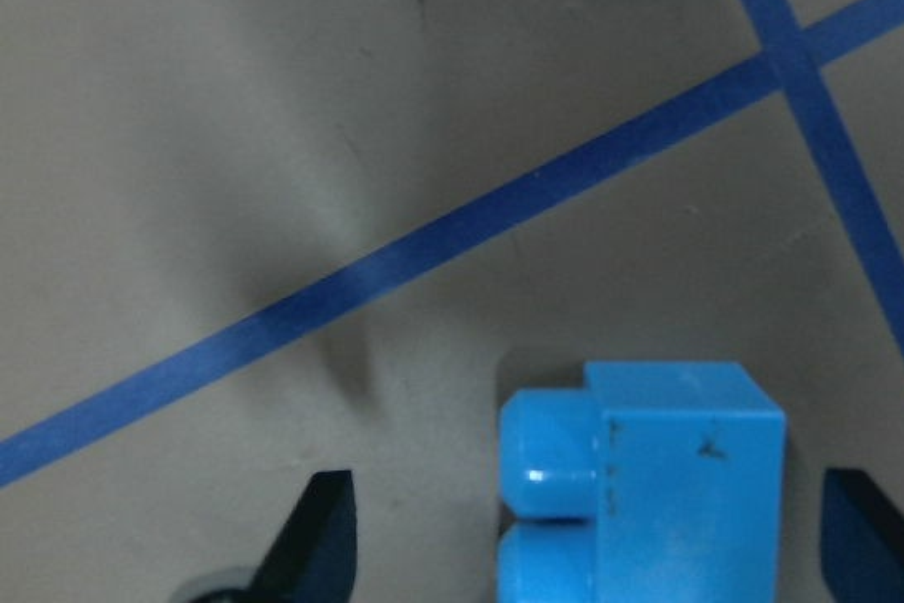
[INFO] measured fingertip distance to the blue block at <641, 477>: 11 millimeters
